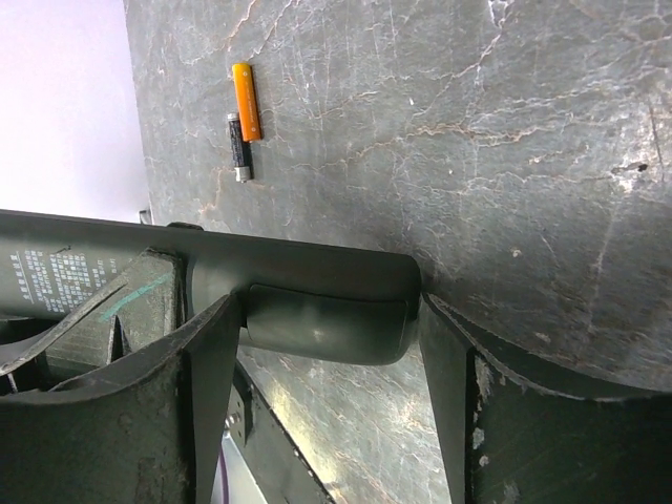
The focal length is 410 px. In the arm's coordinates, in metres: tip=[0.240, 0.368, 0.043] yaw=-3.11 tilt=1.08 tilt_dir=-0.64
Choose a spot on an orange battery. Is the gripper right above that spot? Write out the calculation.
Orange battery: at (244, 83)
Where the gripper would land: (327, 302)
Offset right in the picture: about -0.119 m
Offset up in the picture: about 0.085 m
Picture right, in the arm's axes = (cos(yaw), sin(yaw)) = (cos(-3.11), sin(-3.11)) = (-1.000, -0.032)
Picture up, in the arm's axes = (-sin(yaw), cos(yaw)) = (0.032, -1.000)
Move = offset right * picture right + offset up * picture up = -0.119 * (-1.000, -0.032) + 0.085 * (0.032, -1.000) = (0.122, -0.081) m
Target = tip + move = (0.240, 0.368) + (0.122, -0.081) = (0.362, 0.287) m
Distance to move = sqrt(0.122^2 + (-0.081)^2) = 0.146 m
Lined up (within 0.02 m)? 0.146 >= 0.02, so no
